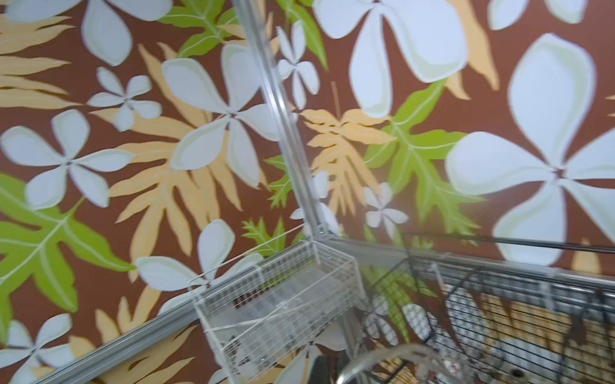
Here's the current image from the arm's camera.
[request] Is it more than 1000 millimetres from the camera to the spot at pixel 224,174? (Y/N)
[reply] N
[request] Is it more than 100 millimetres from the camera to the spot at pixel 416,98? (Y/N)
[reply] Y
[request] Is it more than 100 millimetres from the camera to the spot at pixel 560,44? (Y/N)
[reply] Y
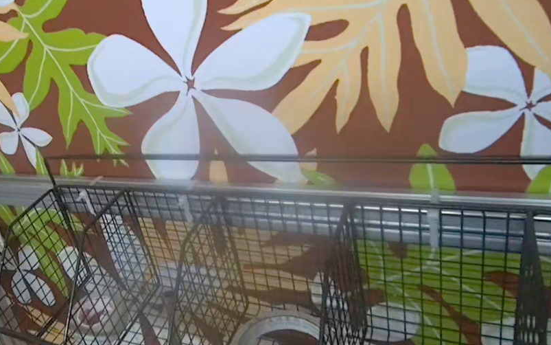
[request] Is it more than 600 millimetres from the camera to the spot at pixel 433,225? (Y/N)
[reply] N
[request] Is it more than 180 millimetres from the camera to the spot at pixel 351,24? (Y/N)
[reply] Y
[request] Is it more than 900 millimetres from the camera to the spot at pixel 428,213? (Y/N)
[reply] N
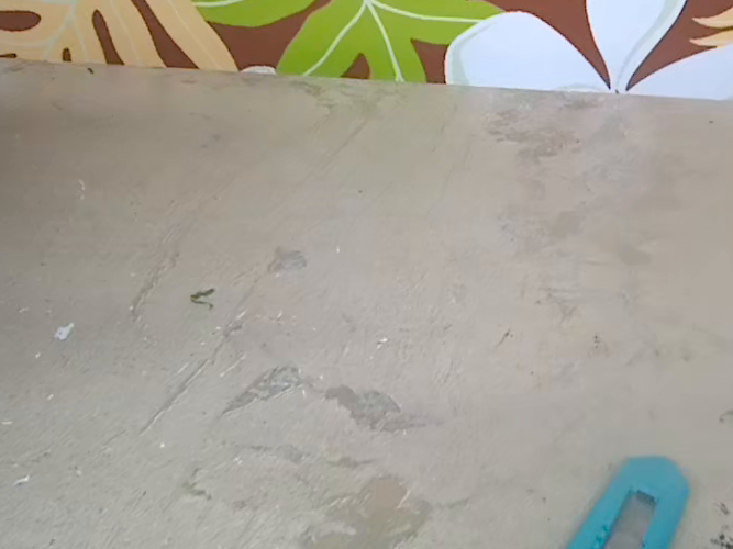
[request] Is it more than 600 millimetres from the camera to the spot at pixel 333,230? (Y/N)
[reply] N
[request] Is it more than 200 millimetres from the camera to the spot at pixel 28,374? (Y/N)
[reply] Y
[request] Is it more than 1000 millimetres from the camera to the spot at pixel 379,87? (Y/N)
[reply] N
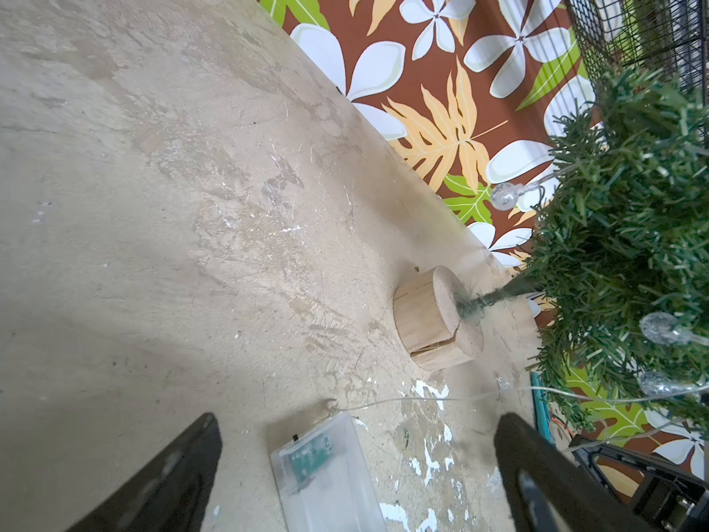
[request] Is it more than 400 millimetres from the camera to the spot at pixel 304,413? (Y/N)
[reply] N
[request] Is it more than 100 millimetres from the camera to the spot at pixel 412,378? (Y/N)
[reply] Y
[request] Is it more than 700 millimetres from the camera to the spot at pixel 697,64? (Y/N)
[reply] N
